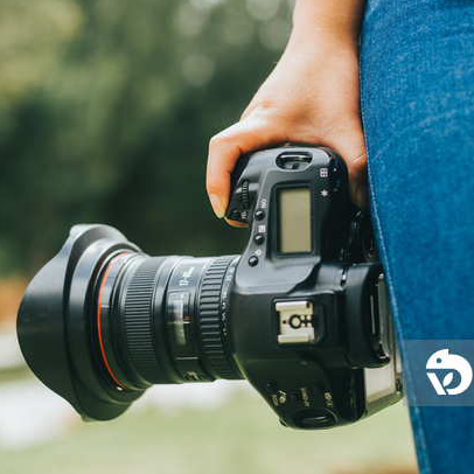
Input: How long is the zoom ring at (143, 321) please? (Unit: cm)
Output: 7.4
Input: How long is the red ring on lens at (99, 321) please? (Unit: cm)
Output: 8.1
Input: How long is the lens hood please? (Unit: cm)
Output: 12.0
Input: Judging by the image, how wide do you think the black camera at (228, 305) is? (Unit: cm)
Output: 15.0
Input: Guess how far the camera lens at (125, 321) is from the lens. (Unit: cm)
Output: 73.6
Input: Between the black camera at (228, 305) and the zoom ring at (143, 321), which is at greater depth?
Output: zoom ring
Input: Any idea how far the red ring on lens at (99, 321) is from the zoom ring at (143, 321)? (Unit: cm)
Output: 2.8
